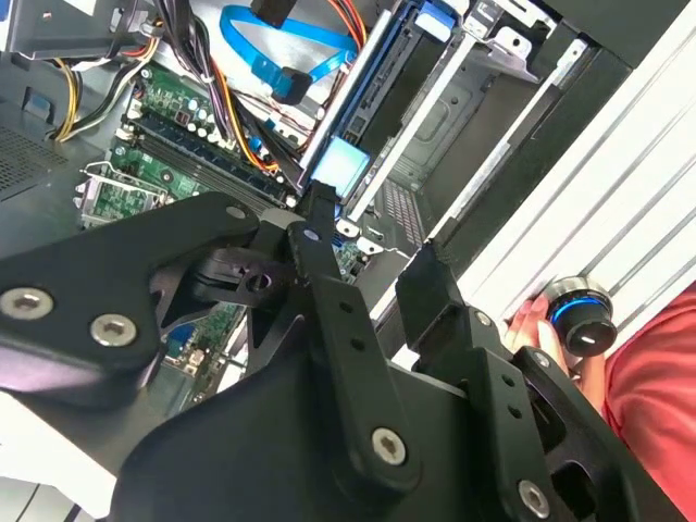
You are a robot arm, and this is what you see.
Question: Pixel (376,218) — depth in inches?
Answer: The camera is 10.6 inches from pixel (376,218).

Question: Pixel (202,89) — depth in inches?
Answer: The camera is 13.6 inches from pixel (202,89).

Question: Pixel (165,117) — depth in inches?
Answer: The camera is 14.0 inches from pixel (165,117).

